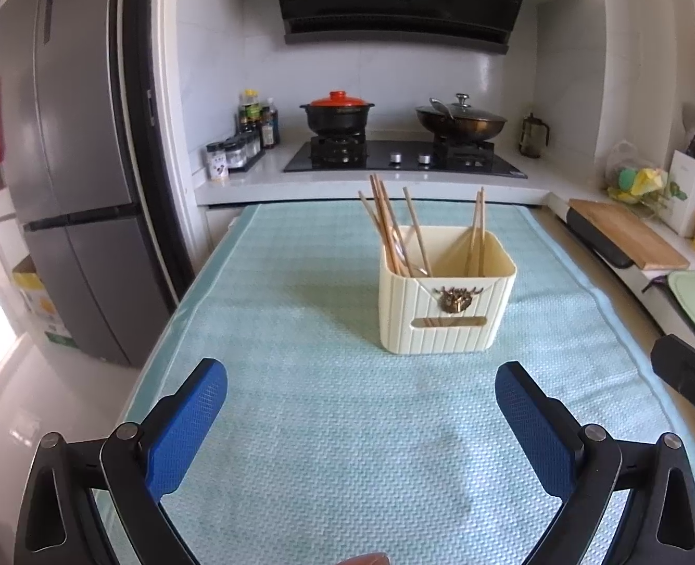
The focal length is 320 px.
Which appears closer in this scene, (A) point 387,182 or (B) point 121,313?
(A) point 387,182

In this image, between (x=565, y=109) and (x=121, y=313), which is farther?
(x=121, y=313)

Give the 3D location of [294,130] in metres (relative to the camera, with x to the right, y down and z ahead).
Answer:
(-0.231, -0.646, 1.254)

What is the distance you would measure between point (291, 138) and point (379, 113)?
1.281ft

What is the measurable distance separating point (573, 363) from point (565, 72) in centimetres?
112.9

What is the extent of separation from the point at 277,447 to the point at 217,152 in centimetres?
81.0

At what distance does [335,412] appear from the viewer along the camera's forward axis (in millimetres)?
349

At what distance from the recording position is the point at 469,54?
1.022 meters

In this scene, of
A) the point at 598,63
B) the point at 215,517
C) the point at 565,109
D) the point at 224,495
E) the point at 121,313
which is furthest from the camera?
the point at 121,313

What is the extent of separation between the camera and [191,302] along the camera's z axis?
511 millimetres

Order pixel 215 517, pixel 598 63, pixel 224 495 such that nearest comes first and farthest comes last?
1. pixel 215 517
2. pixel 224 495
3. pixel 598 63

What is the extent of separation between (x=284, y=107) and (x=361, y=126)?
43.0 cm

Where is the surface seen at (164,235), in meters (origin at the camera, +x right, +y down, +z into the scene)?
(-0.544, -0.134, 0.837)

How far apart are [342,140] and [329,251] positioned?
54.6 cm

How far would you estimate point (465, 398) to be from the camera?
35.2cm

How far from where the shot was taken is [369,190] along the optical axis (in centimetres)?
81.6

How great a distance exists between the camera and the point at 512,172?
884 millimetres

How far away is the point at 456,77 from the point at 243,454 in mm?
1422

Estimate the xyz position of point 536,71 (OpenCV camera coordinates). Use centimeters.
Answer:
(82.6, -92.4, 100.2)

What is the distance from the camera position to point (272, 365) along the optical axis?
408mm

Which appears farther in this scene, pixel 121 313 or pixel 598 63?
pixel 121 313

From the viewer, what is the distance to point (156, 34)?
501mm

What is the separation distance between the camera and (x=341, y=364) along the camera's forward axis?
40.9cm
